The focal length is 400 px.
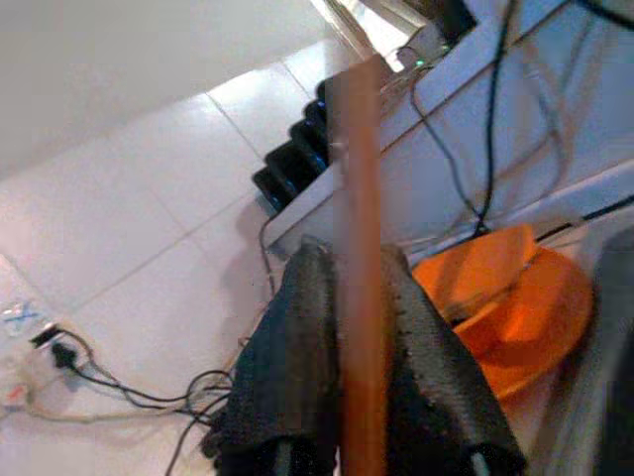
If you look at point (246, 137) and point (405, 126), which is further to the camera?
point (246, 137)

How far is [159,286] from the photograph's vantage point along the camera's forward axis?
79.2cm

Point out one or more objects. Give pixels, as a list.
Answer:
- wooden chopstick (359, 197)

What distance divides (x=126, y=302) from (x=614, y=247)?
0.759 m

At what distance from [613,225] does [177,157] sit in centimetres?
81.4

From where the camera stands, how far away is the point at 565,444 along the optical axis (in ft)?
0.779

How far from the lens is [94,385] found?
67.7 centimetres

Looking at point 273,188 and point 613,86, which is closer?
point 613,86

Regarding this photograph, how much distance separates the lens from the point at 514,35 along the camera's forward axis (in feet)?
1.213

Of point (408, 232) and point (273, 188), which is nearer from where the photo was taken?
point (408, 232)

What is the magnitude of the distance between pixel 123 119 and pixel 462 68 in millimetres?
741

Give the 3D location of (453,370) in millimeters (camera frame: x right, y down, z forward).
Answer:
(21, 20, 59)

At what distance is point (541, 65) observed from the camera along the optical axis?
14.71 inches

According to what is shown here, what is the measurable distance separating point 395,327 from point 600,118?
42.6 cm

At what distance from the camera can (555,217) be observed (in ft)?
1.481

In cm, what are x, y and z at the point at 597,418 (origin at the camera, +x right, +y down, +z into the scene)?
(17.6, 11.5, 24.3)

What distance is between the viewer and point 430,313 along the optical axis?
68mm

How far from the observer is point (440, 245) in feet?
1.863
